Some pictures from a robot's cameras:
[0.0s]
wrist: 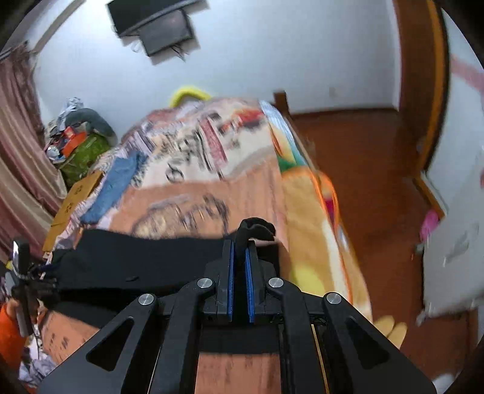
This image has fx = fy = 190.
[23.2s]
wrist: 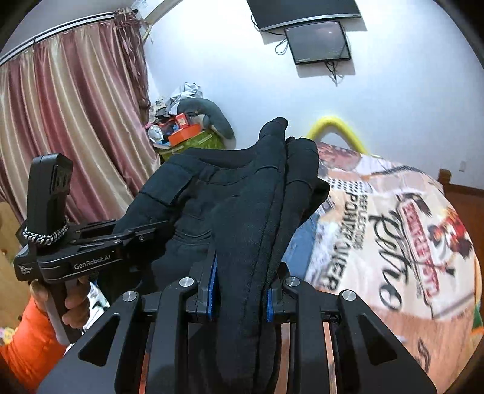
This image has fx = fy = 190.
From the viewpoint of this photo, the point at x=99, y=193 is 122.2 cm away.
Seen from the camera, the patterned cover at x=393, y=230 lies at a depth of 32.5 cm.
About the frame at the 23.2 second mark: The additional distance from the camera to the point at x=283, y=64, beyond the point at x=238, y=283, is 94.5 cm.
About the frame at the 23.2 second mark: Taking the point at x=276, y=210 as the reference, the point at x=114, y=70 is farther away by 105.0 cm.
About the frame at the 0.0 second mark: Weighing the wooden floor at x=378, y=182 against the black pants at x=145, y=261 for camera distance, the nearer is the black pants.
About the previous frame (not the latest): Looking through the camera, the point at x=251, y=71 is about 122.0 cm away.
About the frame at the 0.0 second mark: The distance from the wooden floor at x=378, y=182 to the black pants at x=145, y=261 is 119.0 cm.
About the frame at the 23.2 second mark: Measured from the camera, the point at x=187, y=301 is 7.0 cm away.
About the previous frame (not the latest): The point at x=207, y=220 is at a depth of 35.1 cm.
